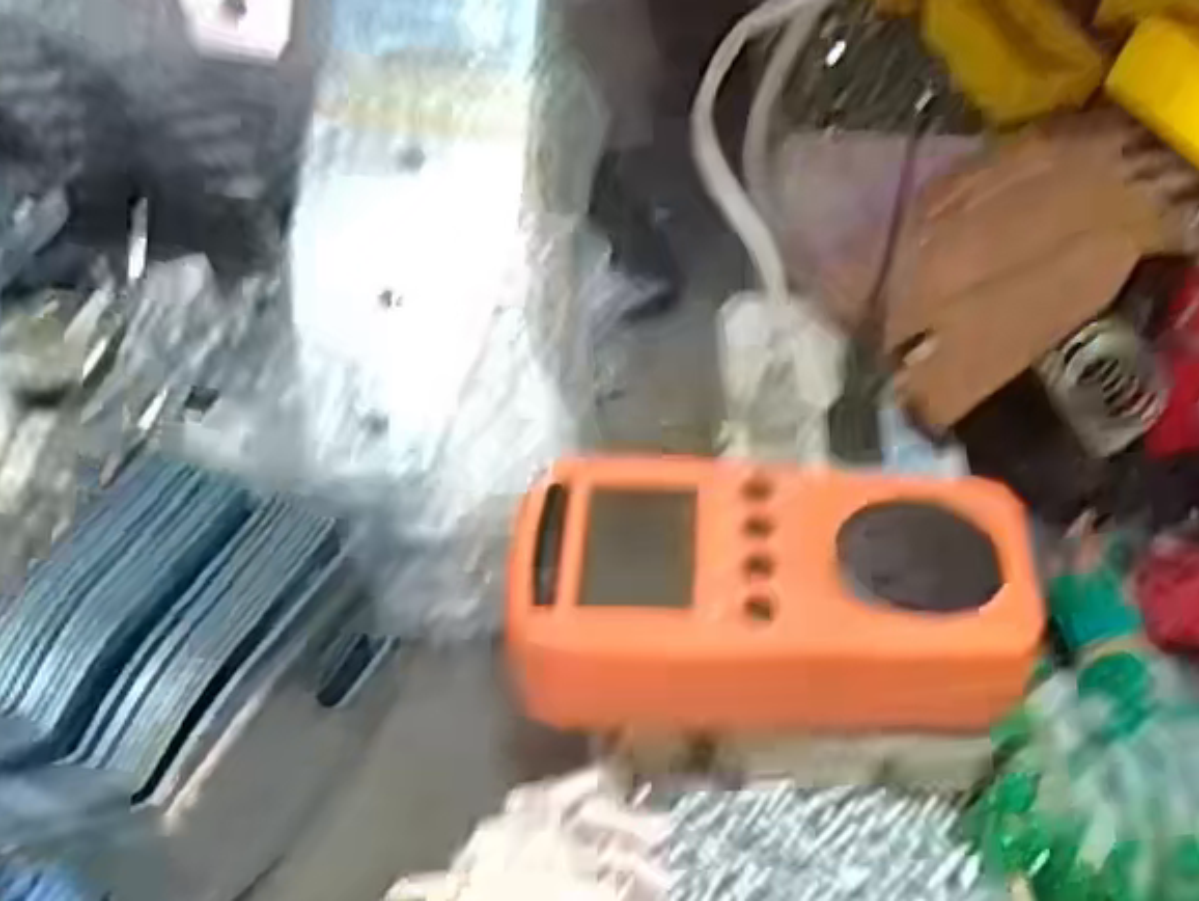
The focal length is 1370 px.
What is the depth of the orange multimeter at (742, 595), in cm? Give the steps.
Endpoints: (504, 588), (1045, 602)
Physical size ≈ 13.5 cm
Size in the image = √((1045 − 504)² + (602 − 588)²) = 541 px
Depth = focal length × physical size ÷ size in the image = 1370 × 13.5 ÷ 541 = 34.2 cm
